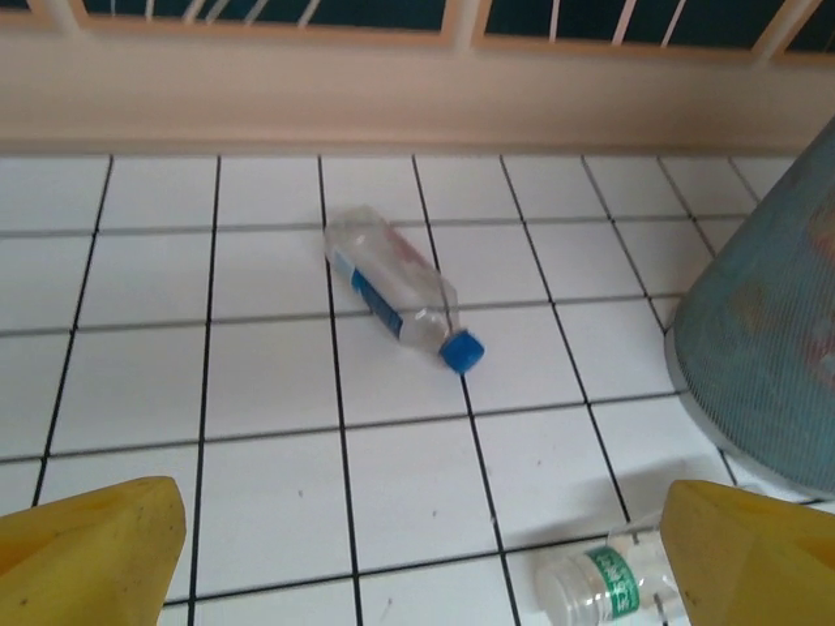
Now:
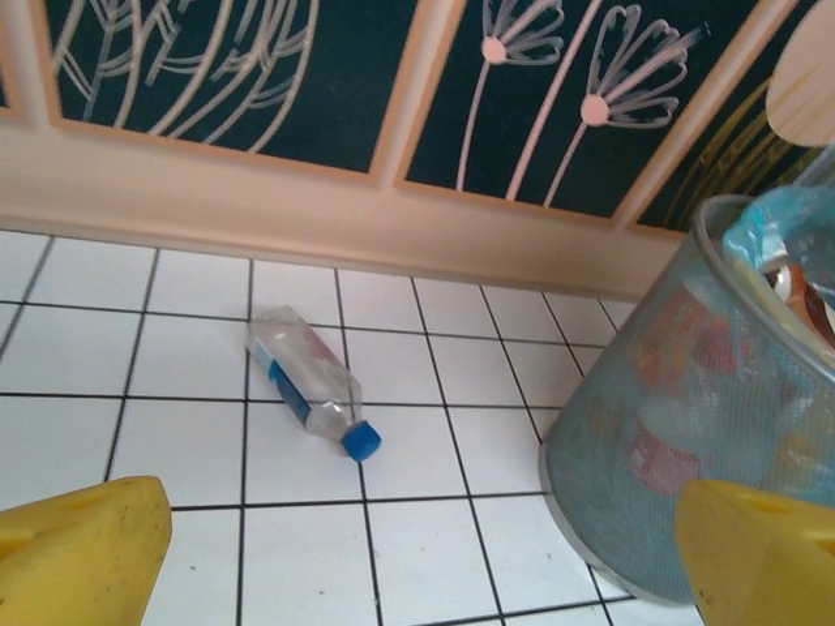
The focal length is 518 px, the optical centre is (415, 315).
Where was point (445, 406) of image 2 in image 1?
[552, 303]
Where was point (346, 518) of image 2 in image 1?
[452, 435]
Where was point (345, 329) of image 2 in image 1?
[430, 225]
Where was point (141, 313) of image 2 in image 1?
[212, 230]
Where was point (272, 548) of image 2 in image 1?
[377, 470]
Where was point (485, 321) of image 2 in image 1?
[591, 199]
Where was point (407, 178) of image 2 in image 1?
[487, 30]
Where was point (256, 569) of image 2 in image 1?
[364, 492]
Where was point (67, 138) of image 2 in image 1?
[100, 40]
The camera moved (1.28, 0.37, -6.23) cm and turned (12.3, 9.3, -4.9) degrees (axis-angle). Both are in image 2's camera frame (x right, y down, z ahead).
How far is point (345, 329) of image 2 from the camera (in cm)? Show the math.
In image 1: (430, 225)
Lens distortion: small
Corrected for the turn = (430, 225) rotated by (-12.3, -9.3, 4.9) degrees = (349, 335)
Shift in y = 335 − 329 = 6 px, too small to triangulate
Depth ≈ 57.2 cm
